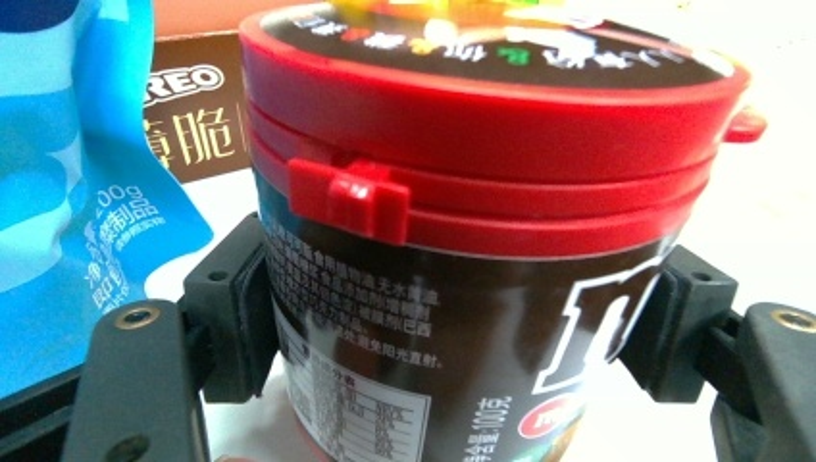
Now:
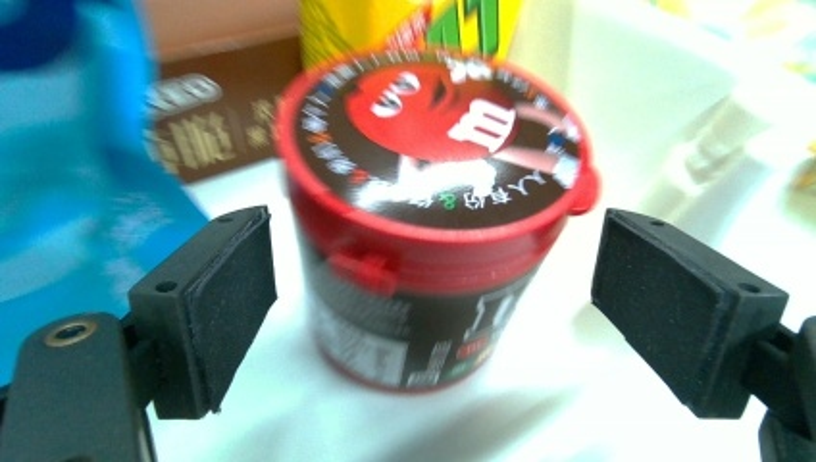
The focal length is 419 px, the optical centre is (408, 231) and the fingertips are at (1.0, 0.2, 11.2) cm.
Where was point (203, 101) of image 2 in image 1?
[201, 87]
